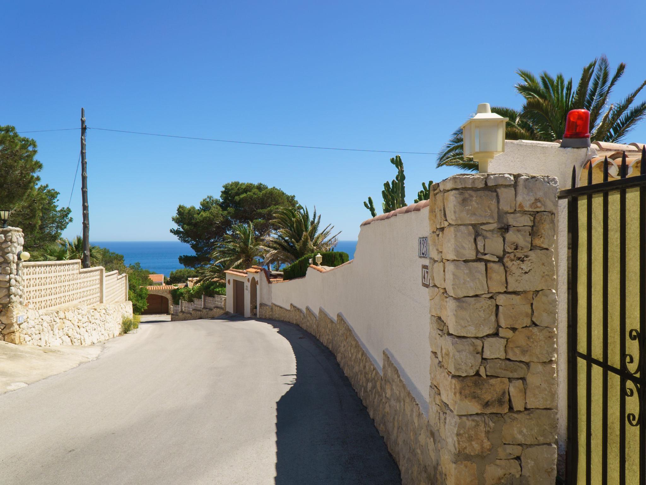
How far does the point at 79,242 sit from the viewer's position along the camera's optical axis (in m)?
26.5

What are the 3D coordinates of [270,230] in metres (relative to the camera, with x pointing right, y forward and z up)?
(-4.68, 40.00, 1.08)

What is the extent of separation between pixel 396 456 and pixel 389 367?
1107 millimetres

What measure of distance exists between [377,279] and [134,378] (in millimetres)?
6115

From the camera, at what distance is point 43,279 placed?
12.5m

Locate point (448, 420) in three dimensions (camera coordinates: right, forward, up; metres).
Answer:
(1.02, 3.64, -1.44)

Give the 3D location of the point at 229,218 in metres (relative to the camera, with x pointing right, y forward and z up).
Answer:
(-9.11, 43.91, 2.30)

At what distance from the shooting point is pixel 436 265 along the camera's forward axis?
3914 millimetres

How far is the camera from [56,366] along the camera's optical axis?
417 inches

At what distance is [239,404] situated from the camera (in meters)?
8.06

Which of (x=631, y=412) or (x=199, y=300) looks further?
(x=199, y=300)

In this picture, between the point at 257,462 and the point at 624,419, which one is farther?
the point at 257,462

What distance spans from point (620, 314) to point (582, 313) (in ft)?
3.22

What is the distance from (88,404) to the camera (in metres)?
7.98

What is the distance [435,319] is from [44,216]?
31.7 m

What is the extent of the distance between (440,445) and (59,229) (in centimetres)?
3395

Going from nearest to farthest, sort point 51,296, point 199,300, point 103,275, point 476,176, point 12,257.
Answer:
point 476,176 → point 12,257 → point 51,296 → point 103,275 → point 199,300

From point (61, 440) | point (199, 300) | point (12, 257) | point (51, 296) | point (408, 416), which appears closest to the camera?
point (408, 416)

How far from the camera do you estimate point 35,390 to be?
28.8 feet

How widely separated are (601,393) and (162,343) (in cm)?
1420

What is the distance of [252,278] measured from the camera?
2723 centimetres

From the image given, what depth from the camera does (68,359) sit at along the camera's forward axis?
1157 cm

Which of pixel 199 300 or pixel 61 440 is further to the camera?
pixel 199 300
